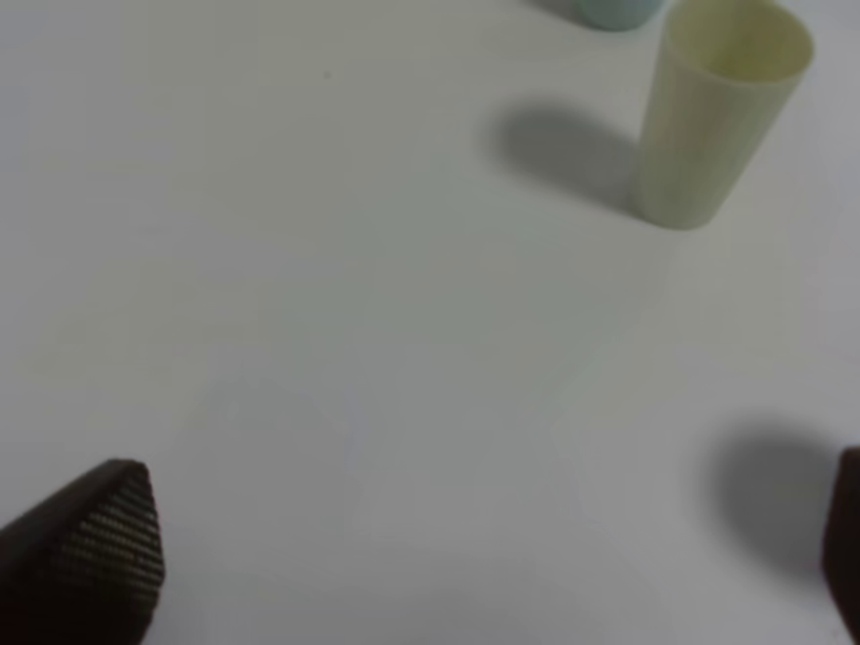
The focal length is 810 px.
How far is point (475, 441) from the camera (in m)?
0.321
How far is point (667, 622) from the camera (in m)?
0.278
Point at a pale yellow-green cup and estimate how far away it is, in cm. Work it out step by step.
Location: (735, 57)
Edge pixels: (649, 99), (770, 124)
Apparent size = √((770 - 649)² + (124 - 99)²) = 124 px
True size ≈ 5.1 cm
Depth = focal length × true size / apparent size = 810 × 5.1 / 124 = 33.3 cm
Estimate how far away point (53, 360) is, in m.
0.340
